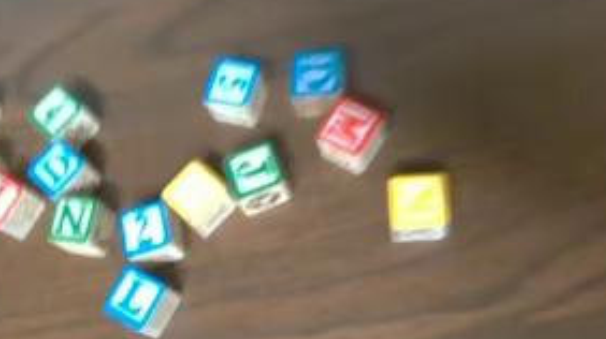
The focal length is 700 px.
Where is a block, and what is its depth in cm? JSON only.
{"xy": [196, 196], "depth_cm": 42.3}
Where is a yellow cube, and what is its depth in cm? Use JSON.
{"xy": [420, 192], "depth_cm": 39.4}
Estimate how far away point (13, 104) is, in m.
0.512
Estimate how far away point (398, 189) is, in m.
0.397
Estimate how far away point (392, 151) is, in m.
0.437
